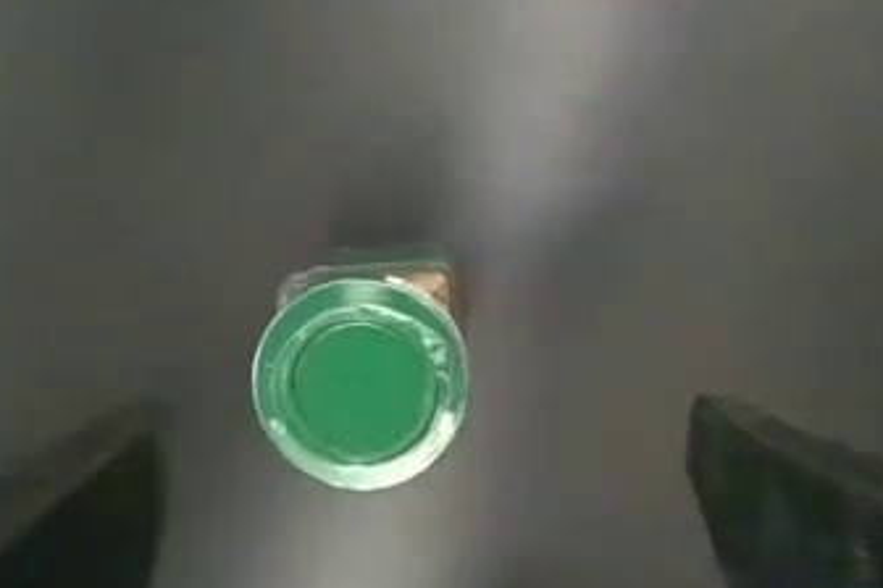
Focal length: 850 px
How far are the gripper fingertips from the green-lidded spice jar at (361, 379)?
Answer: approx 2.4 in
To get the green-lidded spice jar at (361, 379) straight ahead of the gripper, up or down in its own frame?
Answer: down
